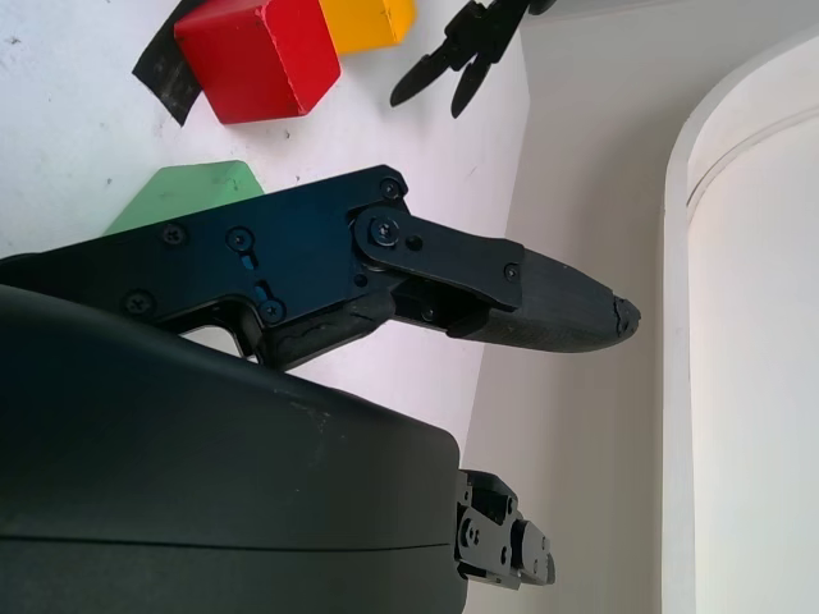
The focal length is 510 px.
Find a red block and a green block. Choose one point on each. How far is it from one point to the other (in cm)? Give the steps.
Red block: pixel (262, 58), depth ~ 21.0 cm
Green block: pixel (181, 191), depth ~ 19.9 cm
Gap in the image plane ~ 6.6 cm
Depth gap = 21.0 - 19.9 = 1.1 cm
Distance = sqrt(gap in the image plane**2 + depth gap**2) = sqrt(6.6**2 + 1.1**2) = 6.7 cm
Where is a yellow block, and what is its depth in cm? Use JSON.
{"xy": [362, 24], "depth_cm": 31.9}
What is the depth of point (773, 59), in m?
1.12
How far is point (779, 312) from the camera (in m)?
1.00
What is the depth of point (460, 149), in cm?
65.5
